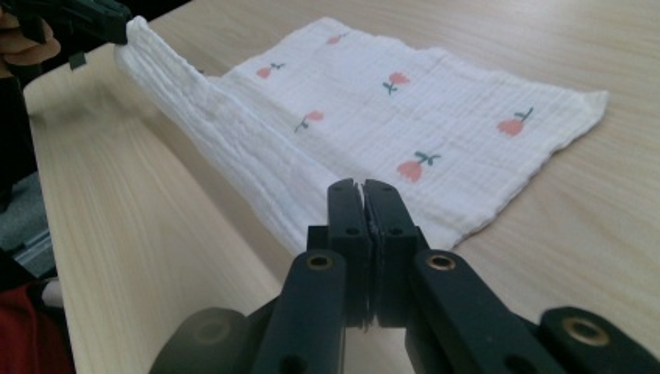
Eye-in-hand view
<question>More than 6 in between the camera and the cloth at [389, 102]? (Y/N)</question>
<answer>Y</answer>
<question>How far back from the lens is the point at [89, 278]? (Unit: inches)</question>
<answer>8.7</answer>
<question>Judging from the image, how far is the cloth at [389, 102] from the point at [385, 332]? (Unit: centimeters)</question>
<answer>17.4</answer>
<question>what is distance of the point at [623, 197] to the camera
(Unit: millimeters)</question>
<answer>178</answer>
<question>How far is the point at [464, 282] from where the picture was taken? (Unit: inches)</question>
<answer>2.4</answer>
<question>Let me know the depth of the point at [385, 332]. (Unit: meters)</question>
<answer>0.160</answer>
